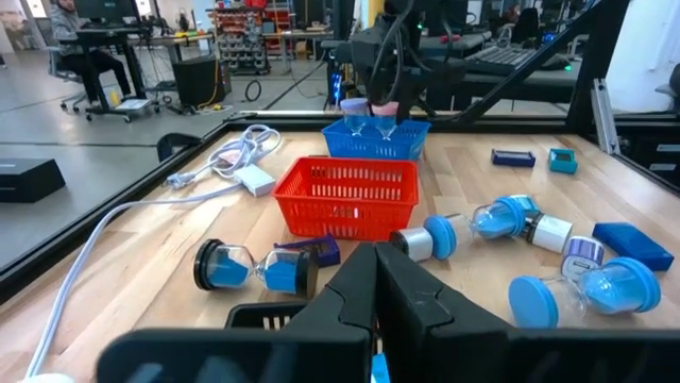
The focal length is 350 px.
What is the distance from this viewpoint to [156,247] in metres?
0.38

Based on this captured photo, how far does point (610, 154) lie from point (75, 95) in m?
5.76

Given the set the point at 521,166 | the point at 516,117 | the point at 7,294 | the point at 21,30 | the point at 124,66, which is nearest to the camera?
the point at 7,294

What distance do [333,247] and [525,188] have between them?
304 millimetres

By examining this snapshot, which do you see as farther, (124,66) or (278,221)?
(124,66)

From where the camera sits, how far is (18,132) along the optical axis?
11.993 ft

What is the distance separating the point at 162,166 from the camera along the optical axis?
545 mm

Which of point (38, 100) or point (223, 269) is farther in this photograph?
point (38, 100)

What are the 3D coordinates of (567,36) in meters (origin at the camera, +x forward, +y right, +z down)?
(0.618, 0.408, -0.287)

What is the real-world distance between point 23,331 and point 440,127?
685 mm

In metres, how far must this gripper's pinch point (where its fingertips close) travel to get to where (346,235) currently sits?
0.27

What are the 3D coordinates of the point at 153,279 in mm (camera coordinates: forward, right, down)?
(333, -185, 82)

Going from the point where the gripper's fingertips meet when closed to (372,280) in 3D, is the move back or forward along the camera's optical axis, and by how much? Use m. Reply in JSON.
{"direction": "back", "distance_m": 0.033}

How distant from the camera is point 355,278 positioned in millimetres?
77

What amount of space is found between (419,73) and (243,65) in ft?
17.78

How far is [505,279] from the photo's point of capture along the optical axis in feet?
1.05

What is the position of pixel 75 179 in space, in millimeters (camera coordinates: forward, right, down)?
(2611, -2050, -119)

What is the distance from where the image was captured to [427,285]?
0.07 m

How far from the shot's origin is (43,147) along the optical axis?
3248 mm

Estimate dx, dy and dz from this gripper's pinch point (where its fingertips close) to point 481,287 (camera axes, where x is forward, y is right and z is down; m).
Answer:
(0.201, 0.116, 0.065)

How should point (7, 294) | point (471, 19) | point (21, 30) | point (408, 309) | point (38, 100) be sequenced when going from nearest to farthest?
point (408, 309)
point (7, 294)
point (471, 19)
point (38, 100)
point (21, 30)

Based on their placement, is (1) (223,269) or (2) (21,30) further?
(2) (21,30)

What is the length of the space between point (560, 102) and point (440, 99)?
31.0 centimetres

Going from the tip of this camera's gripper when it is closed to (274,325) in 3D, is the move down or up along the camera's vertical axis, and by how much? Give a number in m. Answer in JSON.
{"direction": "down", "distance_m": 0.067}

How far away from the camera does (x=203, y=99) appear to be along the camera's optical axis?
4.28 meters

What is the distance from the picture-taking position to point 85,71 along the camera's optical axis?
361.5 centimetres

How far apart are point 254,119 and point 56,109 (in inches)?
207.00
